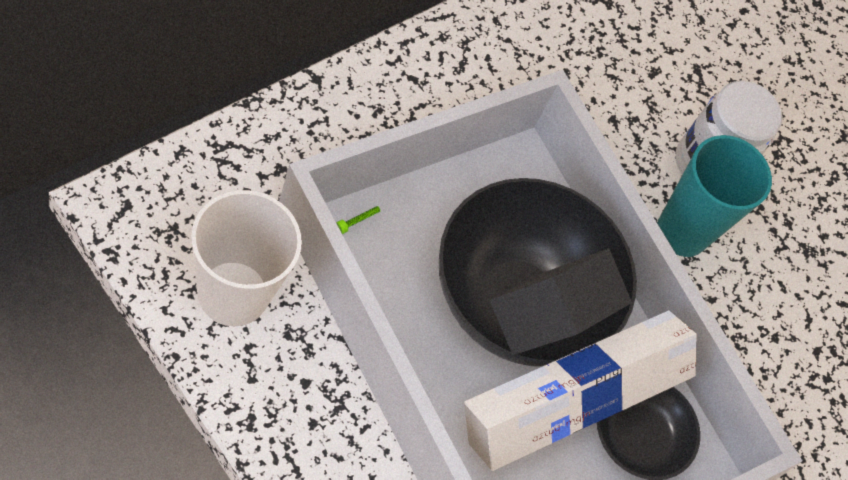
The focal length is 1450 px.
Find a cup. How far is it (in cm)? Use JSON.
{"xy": [726, 181], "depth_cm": 124.4}
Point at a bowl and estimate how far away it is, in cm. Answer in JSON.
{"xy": [521, 249], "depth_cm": 123.1}
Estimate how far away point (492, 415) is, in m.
1.078
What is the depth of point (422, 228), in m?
1.226
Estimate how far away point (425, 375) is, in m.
1.166
